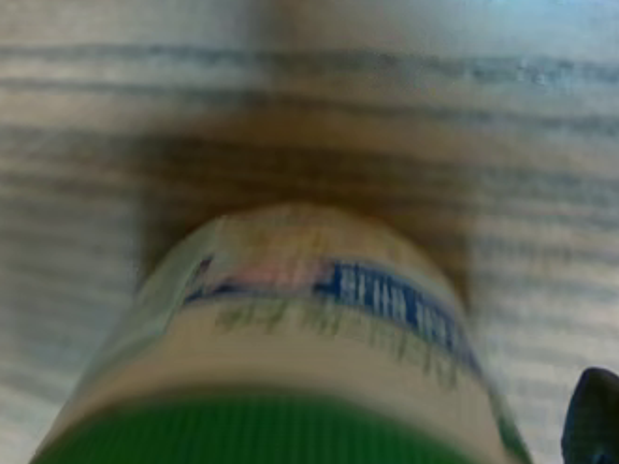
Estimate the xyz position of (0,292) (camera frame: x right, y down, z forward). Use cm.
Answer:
(-6.9, 1.4, 12.8)

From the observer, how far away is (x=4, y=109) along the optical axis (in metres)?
0.113

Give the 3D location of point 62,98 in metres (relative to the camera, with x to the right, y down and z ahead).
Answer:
(-0.048, -0.026, 0.112)

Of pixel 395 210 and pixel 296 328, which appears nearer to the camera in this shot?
pixel 296 328

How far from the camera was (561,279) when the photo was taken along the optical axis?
4.74 inches

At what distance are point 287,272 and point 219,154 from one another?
3.4 cm

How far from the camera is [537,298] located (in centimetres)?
12.2

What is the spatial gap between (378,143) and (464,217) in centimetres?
2.1

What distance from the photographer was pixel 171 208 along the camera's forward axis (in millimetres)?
119

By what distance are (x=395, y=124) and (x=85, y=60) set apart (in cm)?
5.9

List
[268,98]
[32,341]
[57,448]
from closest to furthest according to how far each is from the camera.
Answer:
[57,448] < [268,98] < [32,341]

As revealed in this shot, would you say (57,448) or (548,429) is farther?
(548,429)

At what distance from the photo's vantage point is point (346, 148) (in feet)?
0.371

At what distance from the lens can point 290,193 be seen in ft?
0.382

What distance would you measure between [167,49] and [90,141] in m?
0.024

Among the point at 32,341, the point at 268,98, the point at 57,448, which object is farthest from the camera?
the point at 32,341

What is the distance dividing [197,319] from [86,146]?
5.2cm

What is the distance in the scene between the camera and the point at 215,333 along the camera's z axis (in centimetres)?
7.8

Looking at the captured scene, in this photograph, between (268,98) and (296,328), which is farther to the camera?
(268,98)

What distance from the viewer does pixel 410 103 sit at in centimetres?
11.0

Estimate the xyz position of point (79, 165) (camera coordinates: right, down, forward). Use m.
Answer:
(-0.046, -0.013, 0.116)

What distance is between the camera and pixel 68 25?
0.107 meters

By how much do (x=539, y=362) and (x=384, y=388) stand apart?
6.6 centimetres
